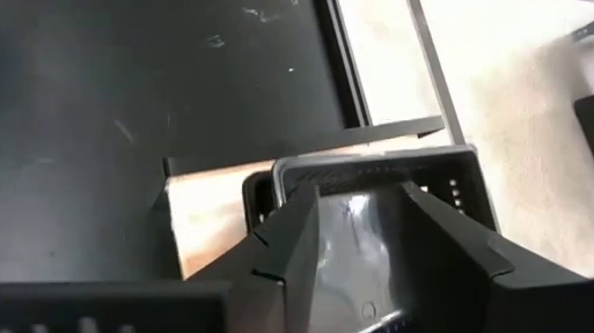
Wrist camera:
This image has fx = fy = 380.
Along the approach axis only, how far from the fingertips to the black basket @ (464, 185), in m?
0.128 m or so.
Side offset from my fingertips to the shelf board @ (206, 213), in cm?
That's 8.5 cm to the left.
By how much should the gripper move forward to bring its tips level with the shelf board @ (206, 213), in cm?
About 9.8 cm along the axis.
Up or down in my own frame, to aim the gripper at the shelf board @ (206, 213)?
In the gripper frame, the vertical direction toward the shelf board @ (206, 213) is down.
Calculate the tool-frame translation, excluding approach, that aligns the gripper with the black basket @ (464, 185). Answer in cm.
It's 7.7 cm to the right and 5.7 cm down.
